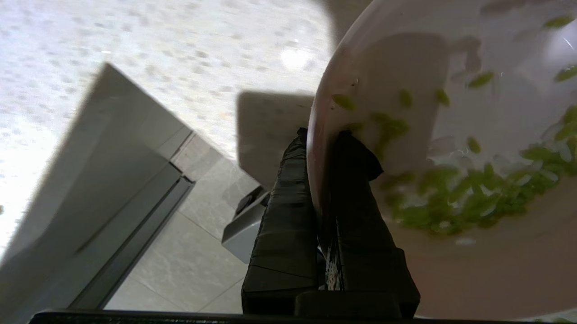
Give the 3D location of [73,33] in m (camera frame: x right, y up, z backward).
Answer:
(-0.090, 0.055, -0.121)

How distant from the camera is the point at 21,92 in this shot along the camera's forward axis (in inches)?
5.37

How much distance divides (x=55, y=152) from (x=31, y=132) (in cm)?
1.5

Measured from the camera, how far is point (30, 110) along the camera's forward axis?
14.1cm

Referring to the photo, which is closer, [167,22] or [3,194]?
[167,22]

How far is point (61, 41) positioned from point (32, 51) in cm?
1.6

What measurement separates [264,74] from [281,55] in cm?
1.1

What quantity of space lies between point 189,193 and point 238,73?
41.55 inches

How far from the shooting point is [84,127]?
165 millimetres

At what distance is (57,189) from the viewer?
0.201m

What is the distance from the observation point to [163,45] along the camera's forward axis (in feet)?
0.396

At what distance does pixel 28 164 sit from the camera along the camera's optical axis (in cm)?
16.0

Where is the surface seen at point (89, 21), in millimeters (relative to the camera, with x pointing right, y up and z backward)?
(-81, 59, -118)

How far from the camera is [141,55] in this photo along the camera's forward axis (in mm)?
123

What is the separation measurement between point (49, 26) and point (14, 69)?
0.100ft

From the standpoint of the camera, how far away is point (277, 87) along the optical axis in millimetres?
127

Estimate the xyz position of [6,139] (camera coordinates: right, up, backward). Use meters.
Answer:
(-0.146, 0.014, -0.150)

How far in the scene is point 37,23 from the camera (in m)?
0.120

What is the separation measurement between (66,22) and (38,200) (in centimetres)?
12.4
